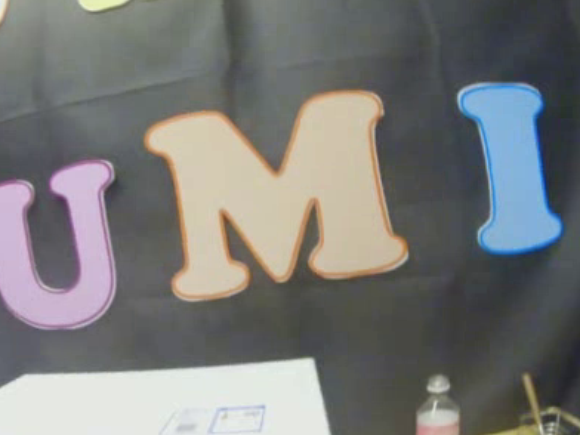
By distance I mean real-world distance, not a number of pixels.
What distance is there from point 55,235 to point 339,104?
0.522m

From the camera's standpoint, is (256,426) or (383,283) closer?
(256,426)

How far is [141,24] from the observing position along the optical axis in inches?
29.48

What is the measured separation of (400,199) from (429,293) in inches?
6.69

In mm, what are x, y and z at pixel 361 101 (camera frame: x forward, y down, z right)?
(716, -207, 114)

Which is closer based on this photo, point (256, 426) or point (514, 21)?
point (256, 426)

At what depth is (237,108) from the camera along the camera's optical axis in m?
0.724

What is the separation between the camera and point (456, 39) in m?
0.724

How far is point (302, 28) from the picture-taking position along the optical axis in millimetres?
733

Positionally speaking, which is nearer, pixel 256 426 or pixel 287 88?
pixel 256 426

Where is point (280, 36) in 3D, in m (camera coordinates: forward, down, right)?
(0.733, -0.342, -0.008)

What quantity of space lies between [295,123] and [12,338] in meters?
0.641

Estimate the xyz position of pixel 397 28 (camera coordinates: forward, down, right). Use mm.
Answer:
(728, -364, 186)

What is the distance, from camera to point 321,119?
2.347 ft

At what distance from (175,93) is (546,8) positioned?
721mm

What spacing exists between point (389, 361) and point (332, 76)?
51.5 cm

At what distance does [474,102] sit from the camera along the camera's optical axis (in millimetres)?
716

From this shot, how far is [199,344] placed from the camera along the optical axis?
70.0 centimetres

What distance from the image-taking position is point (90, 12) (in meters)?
0.757

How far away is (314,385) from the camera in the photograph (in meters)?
0.464

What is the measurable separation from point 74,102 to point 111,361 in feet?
1.672
